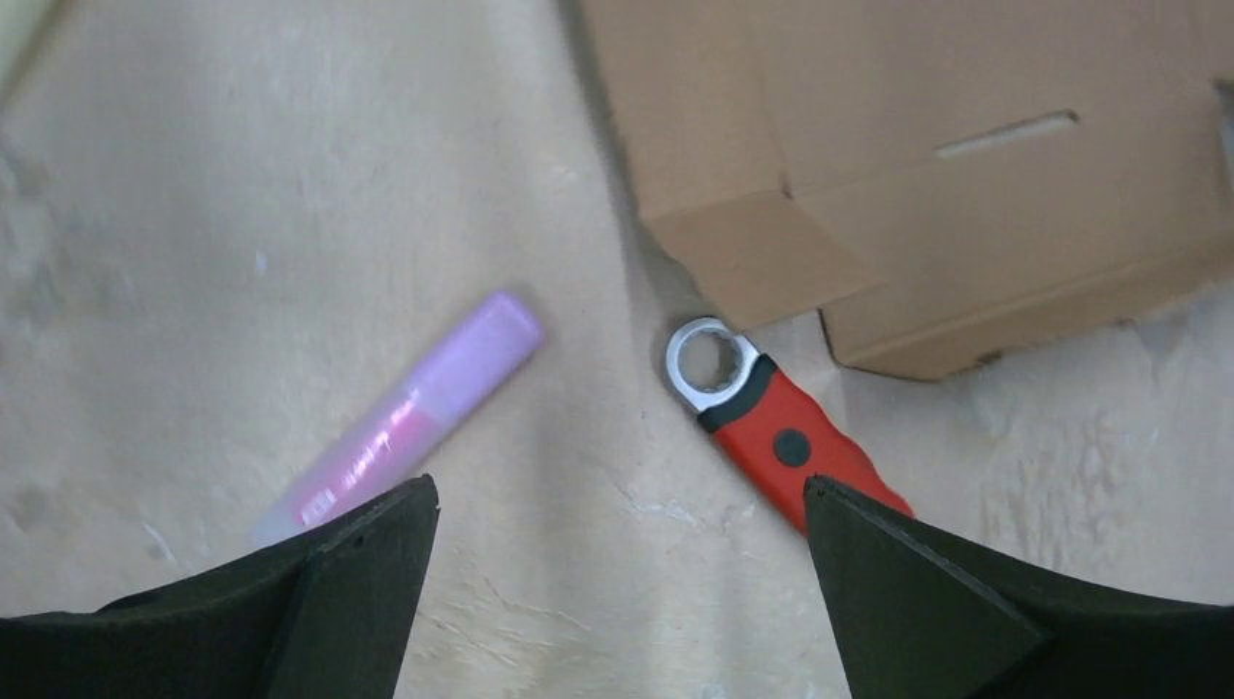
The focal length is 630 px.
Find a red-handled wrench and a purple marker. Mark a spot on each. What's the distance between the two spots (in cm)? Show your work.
Red-handled wrench: pixel (764, 421), depth ≈ 21.7 cm
Purple marker: pixel (469, 364), depth ≈ 20.1 cm
Gap across the image ≈ 9.9 cm
Depth gap = 21.7 - 20.1 = 1.6 cm
Straight-line distance = sqrt(gap across the image^2 + depth gap^2) = sqrt(9.9^2 + 1.6^2) = 10.0 cm
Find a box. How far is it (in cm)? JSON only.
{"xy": [927, 166], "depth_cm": 23.5}
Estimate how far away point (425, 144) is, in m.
0.21
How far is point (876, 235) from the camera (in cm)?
23.3
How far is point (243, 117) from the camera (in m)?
0.21
